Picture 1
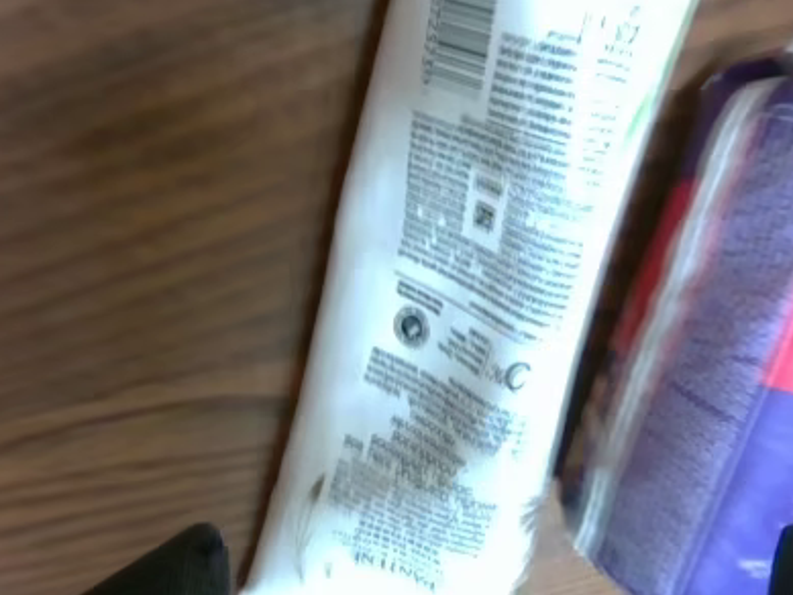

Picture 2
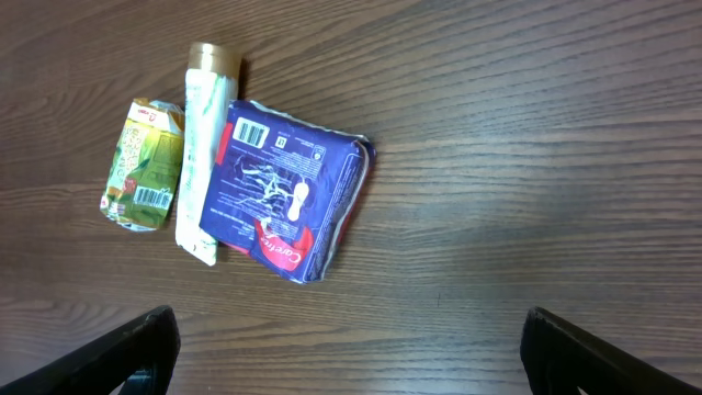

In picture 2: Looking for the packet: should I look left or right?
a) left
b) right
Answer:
a) left
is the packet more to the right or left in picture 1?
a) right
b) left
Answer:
a) right
